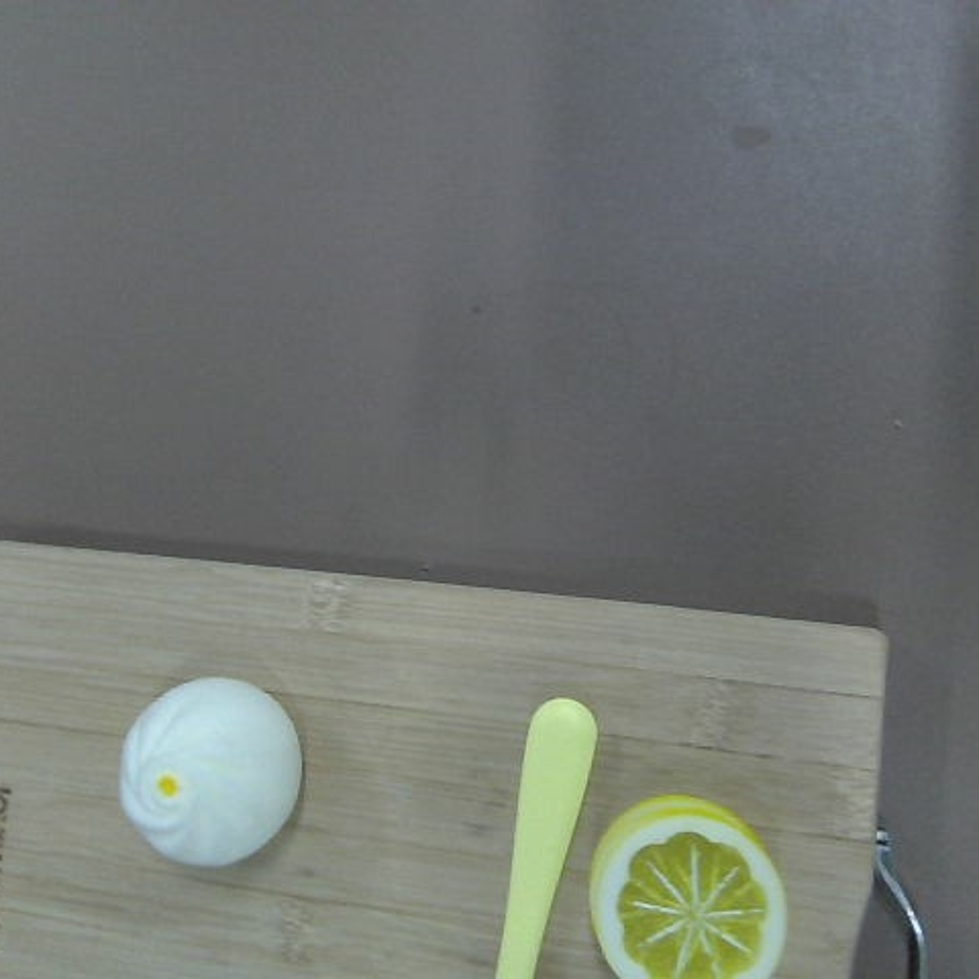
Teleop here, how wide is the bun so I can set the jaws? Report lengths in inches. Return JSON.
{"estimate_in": 2}
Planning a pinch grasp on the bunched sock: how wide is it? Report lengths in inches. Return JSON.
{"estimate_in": null}
